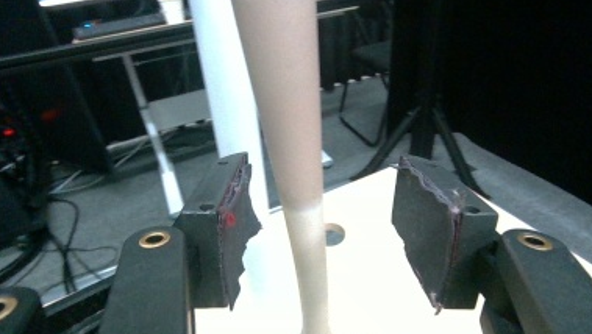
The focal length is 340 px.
The z-distance from the camera to point (335, 36) is 226 cm.
From the lens, point (39, 287) is about 120 cm away.
The estimated depth of point (506, 99) from the camera is 148 cm.
The camera sees point (488, 145) at a depth of 165 cm.
The estimated depth of point (325, 33) from the camera is 222 cm.
The z-distance from the camera to point (44, 138) is 168 cm.
The distance from point (335, 36) to point (44, 138) is 178 cm.
